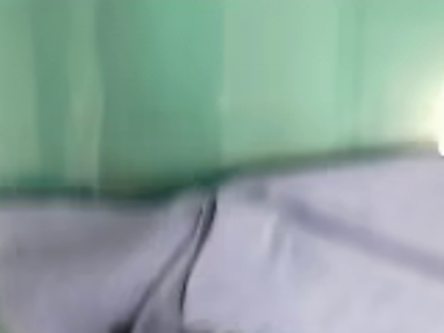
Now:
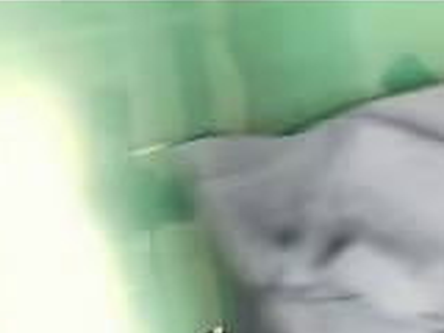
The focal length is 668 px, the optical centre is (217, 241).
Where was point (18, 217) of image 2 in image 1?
out of view
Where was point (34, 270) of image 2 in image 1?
out of view
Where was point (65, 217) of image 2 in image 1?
out of view
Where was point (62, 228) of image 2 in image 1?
out of view
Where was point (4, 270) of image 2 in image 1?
out of view
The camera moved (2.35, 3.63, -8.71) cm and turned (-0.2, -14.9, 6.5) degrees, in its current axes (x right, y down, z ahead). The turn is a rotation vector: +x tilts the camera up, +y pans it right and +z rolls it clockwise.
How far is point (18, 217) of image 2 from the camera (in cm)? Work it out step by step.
Same point in image 1: out of view, so can't triangulate
Depth by eye ≈ 36.0 cm
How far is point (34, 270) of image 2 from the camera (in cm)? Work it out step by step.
Same point in image 1: out of view, so can't triangulate
Depth by eye ≈ 36.8 cm
